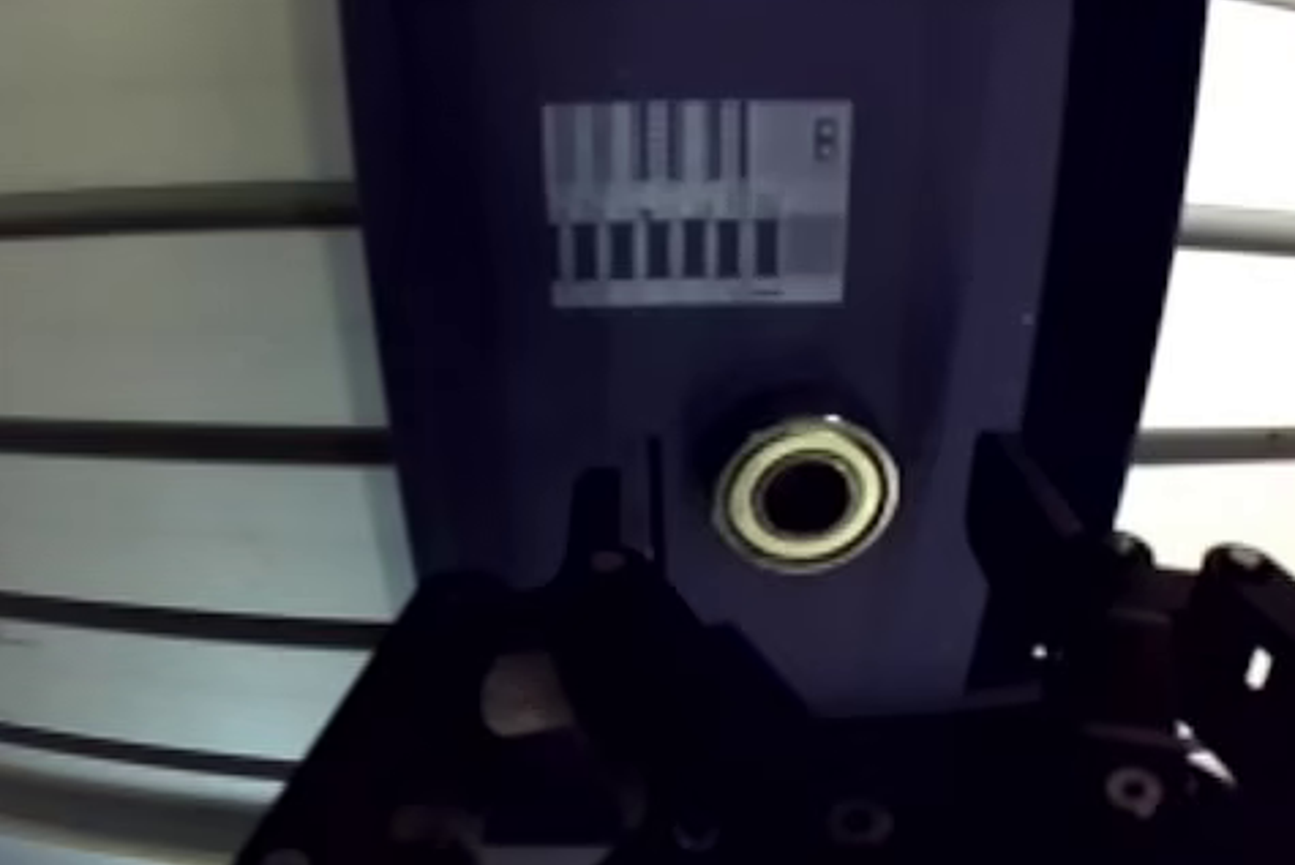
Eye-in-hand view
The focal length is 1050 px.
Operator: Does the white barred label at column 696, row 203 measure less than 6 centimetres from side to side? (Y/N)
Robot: Y
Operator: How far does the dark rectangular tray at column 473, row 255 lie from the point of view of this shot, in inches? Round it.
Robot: 7 inches
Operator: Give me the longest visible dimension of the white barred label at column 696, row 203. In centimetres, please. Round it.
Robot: 5 centimetres
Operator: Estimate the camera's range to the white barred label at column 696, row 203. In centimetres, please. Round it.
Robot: 17 centimetres
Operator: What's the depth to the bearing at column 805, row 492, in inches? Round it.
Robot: 8 inches
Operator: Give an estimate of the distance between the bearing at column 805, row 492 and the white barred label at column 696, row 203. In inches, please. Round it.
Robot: 2 inches
